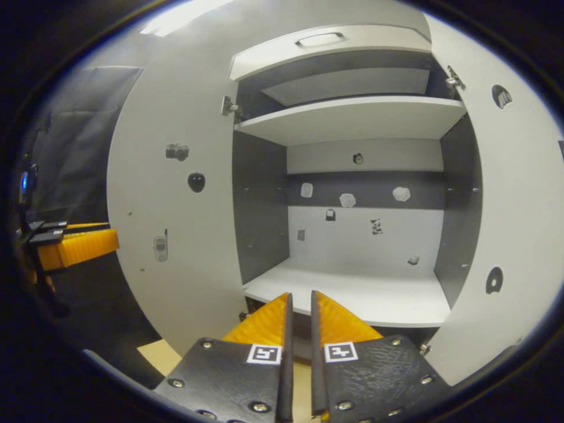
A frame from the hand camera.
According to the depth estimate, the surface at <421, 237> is 16.8 in from the camera.
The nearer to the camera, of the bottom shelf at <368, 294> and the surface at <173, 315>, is the surface at <173, 315>.
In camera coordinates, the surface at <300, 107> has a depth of 12.6 in.
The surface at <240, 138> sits 17.4 in from the camera.
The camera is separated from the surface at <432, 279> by 14.2 in.
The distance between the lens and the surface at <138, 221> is 9.6 in.
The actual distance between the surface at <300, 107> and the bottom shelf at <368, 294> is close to 19.6 in.
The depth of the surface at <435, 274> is 14.9 in.
